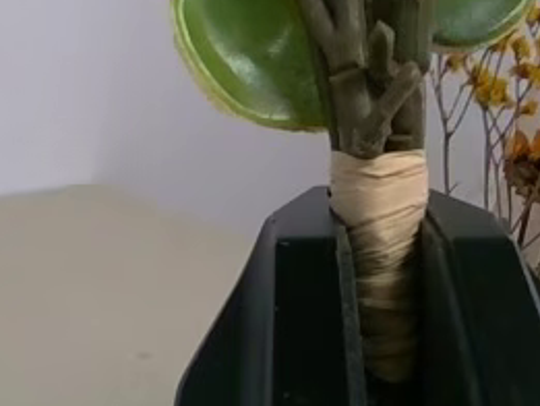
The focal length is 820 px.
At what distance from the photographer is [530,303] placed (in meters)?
0.07

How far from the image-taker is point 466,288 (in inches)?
2.86

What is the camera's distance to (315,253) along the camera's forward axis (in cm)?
8.0

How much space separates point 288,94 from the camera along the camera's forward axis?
86 mm

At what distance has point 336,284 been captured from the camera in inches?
2.95

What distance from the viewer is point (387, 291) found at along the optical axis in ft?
0.28

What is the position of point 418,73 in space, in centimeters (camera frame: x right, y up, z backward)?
(1.5, 1.3, -8.2)

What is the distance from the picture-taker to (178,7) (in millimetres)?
89

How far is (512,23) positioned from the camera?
93mm

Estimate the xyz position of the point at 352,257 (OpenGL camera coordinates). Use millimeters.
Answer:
(9, -6, -85)

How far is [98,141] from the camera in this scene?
2.933 feet
